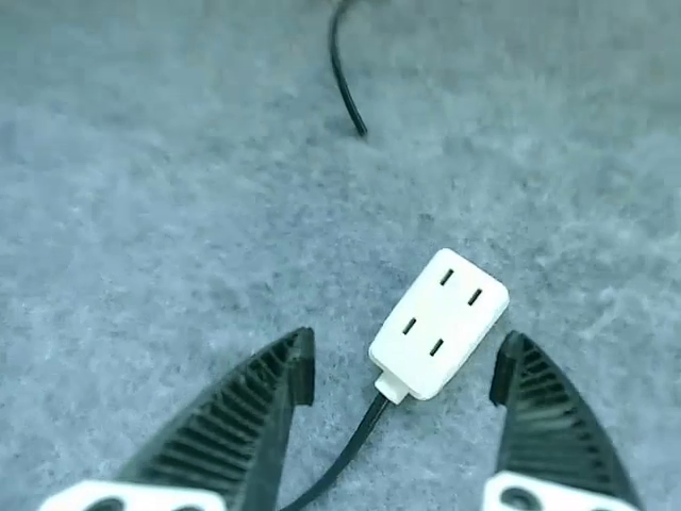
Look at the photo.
quick q: the white corded socket at (438, 323) under 0.4 m from the cam? Yes or no?
Answer:
yes
Kindly provide the distance between the point at (395, 367) and the white corded socket at (438, 323).
Answer:
Just about 0.022 m.
Estimate depth: the point at (592, 478).
Answer:
I'd estimate 0.080 m.
What distance is the point at (259, 324) from the camera at?
Answer:
About 0.206 m from the camera.
Depth to the point at (134, 219), please.
Answer:
0.242 m or so.
depth of the point at (277, 184)
Answer:
The depth is 0.226 m.
Is it more than 0.2 m from the camera to the point at (395, 367)? Yes or no?
Answer:
no
Which is the more distant of the point at (652, 425) and the point at (95, 93)?
Answer:
I'd go with the point at (95, 93).
